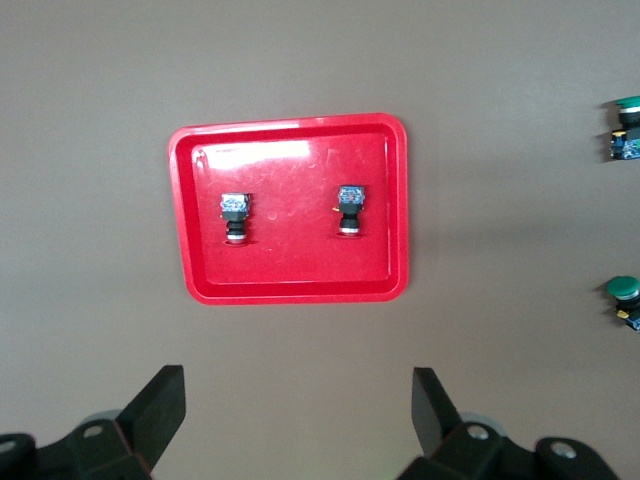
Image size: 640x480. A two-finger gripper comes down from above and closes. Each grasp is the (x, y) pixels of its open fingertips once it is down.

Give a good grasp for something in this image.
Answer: [[331, 210], [368, 213]]

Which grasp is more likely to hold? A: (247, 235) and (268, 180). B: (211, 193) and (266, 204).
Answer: B

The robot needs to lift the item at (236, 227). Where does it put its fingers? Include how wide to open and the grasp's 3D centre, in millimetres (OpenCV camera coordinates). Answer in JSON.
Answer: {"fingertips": [[227, 243], [251, 190]], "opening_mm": 89, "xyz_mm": [-125, -40, 579]}

